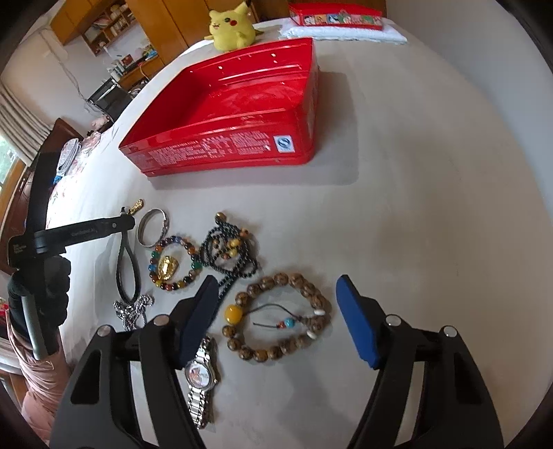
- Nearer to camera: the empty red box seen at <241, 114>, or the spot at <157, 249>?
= empty red box seen at <241, 114>
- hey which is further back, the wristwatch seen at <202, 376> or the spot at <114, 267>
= spot at <114, 267>
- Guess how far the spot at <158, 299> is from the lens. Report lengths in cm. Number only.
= 18.1
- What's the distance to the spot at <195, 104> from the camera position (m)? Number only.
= 0.330
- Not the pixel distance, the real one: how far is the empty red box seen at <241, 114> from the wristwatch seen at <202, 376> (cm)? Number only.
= 22.2
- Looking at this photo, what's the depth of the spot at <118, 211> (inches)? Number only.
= 10.1
